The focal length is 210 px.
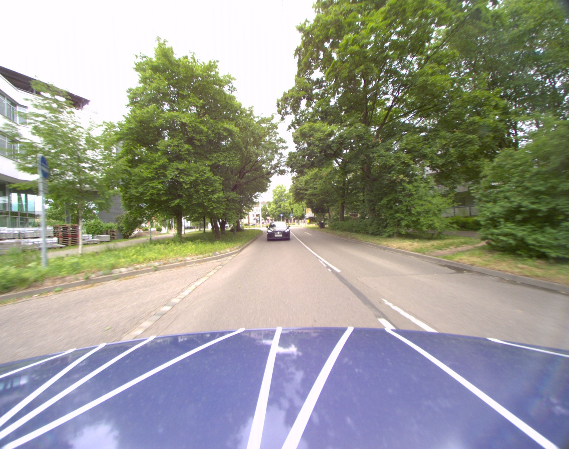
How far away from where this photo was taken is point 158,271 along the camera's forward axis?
6518 mm

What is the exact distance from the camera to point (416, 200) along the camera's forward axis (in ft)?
33.5

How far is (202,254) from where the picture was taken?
8792 mm

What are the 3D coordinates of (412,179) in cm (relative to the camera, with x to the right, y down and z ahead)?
(627, -220, 1054)

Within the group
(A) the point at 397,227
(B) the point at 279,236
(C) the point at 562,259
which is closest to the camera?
(C) the point at 562,259

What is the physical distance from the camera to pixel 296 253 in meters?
10.9

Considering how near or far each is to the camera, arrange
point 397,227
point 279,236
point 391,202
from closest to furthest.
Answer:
1. point 391,202
2. point 397,227
3. point 279,236

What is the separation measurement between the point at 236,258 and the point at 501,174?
9841mm

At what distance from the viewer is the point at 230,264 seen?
8370 millimetres

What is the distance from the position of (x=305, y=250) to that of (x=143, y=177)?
8.55 meters

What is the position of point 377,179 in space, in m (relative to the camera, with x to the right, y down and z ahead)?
(5.38, -2.63, 12.37)

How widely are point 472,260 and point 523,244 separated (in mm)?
1397

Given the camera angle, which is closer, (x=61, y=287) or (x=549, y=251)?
(x=61, y=287)

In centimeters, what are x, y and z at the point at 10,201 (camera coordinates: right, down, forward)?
(-2613, -218, 1947)

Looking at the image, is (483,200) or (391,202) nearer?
(483,200)

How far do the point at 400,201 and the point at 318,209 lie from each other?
2311cm

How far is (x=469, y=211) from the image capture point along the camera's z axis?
24.4m

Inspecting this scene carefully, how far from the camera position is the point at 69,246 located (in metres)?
15.9

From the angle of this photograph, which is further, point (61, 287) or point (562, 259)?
point (562, 259)

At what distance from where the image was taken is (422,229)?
10.4 m

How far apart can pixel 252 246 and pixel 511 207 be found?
11.6 metres

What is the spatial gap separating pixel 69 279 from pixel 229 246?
6818 millimetres

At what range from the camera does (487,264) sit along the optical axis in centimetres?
641
